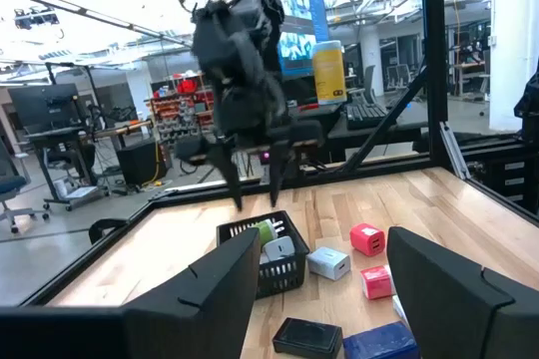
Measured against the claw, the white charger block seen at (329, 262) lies right.
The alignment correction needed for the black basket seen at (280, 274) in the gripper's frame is 0.030 metres to the left and 0.184 metres down.
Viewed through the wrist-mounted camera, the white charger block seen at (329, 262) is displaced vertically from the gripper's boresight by 0.184 metres down.
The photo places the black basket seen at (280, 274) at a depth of 0.392 metres.
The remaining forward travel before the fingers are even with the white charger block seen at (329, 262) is 0.260 metres.
